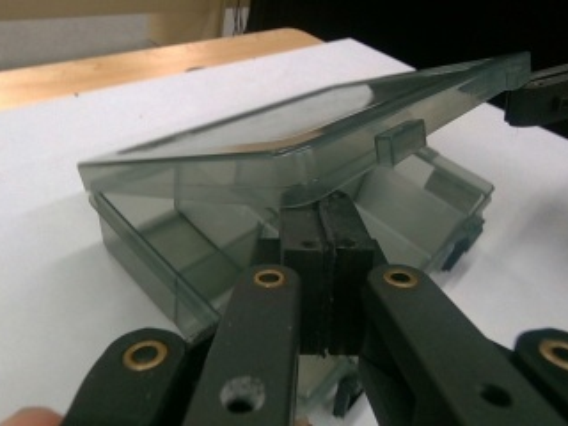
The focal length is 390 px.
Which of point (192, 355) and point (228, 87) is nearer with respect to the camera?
point (192, 355)

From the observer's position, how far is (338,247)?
8.0 centimetres

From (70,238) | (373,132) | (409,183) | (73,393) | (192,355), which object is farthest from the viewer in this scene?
(409,183)

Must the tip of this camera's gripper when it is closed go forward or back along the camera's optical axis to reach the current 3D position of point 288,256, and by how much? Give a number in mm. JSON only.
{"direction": "back", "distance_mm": 32}

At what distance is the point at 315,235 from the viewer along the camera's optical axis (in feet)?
0.285

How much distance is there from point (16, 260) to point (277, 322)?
17.2 cm

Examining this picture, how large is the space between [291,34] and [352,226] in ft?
1.786

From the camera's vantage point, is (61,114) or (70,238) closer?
(70,238)

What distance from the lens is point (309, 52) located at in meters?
0.469

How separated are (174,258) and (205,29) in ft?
5.695

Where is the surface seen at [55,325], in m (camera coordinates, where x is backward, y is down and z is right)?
(-0.159, 0.048, -0.097)

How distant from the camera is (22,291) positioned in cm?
16.7

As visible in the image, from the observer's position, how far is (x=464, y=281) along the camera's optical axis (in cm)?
23.3

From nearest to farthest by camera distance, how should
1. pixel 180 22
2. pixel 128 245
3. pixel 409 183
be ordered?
pixel 128 245 → pixel 409 183 → pixel 180 22

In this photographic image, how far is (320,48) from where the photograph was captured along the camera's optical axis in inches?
19.06

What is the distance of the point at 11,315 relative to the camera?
0.158 meters

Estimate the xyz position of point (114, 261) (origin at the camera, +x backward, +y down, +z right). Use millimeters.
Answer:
(-189, 24, -85)

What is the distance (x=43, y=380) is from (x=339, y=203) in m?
0.132

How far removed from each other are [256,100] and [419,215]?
19.5 centimetres

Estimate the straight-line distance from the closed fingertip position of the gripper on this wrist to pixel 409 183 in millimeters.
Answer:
133

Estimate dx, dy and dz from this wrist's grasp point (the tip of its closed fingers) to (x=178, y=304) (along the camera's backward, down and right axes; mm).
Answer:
(-43, 31, -50)

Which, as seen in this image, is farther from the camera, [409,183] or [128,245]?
[409,183]

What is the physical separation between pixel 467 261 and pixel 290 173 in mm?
198

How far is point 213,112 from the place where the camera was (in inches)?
12.49

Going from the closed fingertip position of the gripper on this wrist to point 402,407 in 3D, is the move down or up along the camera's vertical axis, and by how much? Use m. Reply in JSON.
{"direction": "down", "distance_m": 0.026}

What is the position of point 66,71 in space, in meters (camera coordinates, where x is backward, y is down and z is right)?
(-0.358, -0.136, -0.209)

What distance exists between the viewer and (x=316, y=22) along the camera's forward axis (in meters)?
1.156
